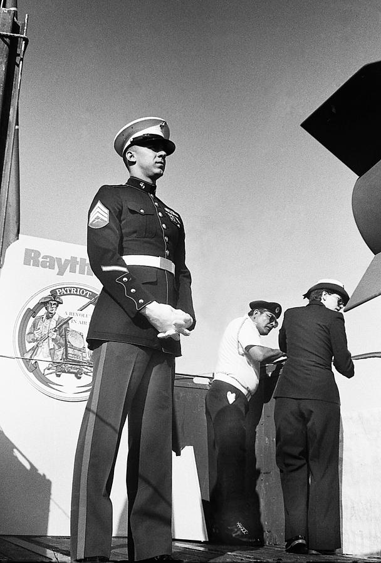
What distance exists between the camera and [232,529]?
10.2 feet

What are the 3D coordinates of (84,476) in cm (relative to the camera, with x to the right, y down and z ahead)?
(-32, 60, 183)

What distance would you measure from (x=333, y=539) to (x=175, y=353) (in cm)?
135

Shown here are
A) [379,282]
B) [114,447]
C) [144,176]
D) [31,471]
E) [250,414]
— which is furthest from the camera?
[250,414]

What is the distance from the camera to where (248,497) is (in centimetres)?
334

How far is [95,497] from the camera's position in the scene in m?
1.82

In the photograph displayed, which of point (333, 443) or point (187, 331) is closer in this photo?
point (187, 331)

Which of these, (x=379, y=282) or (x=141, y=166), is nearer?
(x=379, y=282)

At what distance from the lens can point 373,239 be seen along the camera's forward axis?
1.12 m

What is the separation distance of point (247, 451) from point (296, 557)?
39.4 inches

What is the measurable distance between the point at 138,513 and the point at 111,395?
37 cm

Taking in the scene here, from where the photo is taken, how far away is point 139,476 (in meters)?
1.92

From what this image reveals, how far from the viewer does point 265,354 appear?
339 centimetres

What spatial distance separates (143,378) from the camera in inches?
79.4

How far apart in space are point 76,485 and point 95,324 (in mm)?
520

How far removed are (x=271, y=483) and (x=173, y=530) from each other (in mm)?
611

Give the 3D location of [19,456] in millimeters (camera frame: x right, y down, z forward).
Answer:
(-800, 821, 2801)

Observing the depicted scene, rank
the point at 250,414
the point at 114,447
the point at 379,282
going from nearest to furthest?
the point at 379,282 < the point at 114,447 < the point at 250,414

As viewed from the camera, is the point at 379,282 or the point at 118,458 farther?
the point at 118,458

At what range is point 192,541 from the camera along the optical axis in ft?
10.1

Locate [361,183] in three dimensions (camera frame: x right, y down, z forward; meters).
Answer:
(0.34, -0.20, 1.19)

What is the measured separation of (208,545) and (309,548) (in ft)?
1.57

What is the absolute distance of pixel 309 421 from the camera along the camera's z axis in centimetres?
297
